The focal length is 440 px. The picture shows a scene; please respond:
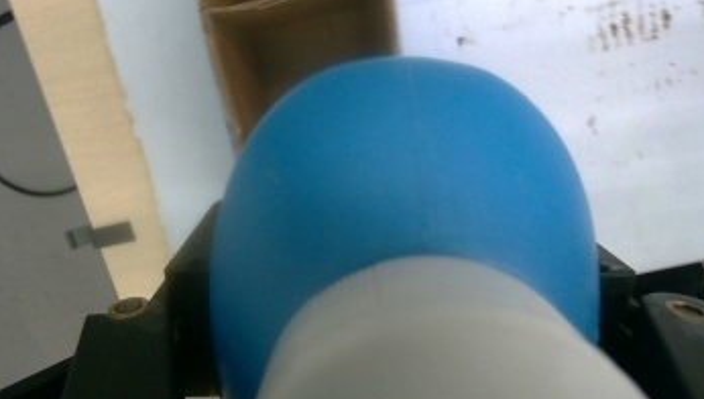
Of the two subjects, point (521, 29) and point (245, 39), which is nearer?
point (245, 39)

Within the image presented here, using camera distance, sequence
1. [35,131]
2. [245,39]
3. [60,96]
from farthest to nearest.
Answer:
1. [35,131]
2. [60,96]
3. [245,39]

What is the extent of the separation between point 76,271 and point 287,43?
1.142 m

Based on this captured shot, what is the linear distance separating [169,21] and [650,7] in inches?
16.63

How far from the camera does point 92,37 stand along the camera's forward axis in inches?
15.76

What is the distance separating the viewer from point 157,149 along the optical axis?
418 mm

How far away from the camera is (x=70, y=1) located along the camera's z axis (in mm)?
392

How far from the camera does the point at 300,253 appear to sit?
79 millimetres

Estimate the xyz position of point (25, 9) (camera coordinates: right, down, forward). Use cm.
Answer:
(-30.0, -17.5, 39.4)

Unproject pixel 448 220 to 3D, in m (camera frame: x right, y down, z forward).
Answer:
(0.017, 0.004, 0.078)

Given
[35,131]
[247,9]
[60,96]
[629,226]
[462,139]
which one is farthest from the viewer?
[35,131]

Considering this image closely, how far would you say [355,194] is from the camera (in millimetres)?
79

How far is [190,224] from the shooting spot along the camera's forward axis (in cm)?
43.1

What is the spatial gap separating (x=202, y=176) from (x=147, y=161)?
2.24 inches

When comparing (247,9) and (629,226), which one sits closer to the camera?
(247,9)

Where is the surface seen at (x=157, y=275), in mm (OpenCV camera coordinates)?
(-207, 81, 458)

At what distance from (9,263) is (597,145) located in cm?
142.8

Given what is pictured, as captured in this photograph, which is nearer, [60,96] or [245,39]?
[245,39]

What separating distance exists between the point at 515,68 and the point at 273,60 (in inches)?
8.48

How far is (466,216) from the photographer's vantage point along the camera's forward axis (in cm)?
7.8

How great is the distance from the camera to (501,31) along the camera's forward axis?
39.7cm

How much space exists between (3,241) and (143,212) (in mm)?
1047

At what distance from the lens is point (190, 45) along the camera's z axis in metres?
0.395
